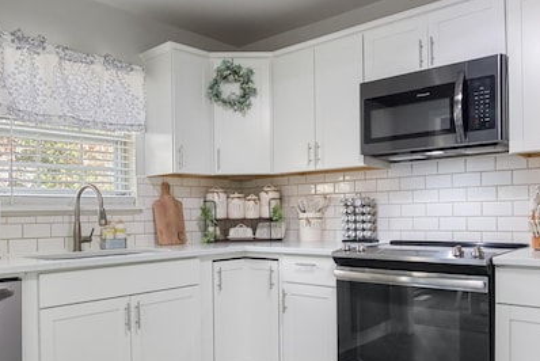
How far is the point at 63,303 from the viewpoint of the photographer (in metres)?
2.21

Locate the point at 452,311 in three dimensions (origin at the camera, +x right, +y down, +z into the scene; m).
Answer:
(0.81, 0.58, 2.20)

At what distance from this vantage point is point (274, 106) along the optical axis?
11.4ft

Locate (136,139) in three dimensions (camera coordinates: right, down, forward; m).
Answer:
(-0.91, -0.28, 3.36)

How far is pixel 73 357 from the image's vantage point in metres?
2.22

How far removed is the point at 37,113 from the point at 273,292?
1.71m

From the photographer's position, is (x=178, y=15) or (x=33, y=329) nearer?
(x=33, y=329)

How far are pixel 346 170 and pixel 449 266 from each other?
4.07 ft

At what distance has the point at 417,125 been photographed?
273cm

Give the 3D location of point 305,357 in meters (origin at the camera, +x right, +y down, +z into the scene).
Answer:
(0.20, 1.00, 2.74)

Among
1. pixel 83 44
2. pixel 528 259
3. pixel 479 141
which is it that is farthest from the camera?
pixel 83 44

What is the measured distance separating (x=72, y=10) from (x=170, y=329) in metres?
2.02

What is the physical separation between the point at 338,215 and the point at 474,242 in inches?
36.1

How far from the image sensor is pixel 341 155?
3.11m

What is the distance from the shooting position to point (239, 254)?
3.06 metres

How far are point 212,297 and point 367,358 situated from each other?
961mm

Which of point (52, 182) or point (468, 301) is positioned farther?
point (52, 182)

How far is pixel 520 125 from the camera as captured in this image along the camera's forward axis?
246 centimetres

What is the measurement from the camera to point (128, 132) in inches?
130

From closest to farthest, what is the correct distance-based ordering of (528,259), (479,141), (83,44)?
(528,259)
(479,141)
(83,44)

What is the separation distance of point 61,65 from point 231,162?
1.22 meters

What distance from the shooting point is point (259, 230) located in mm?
3653
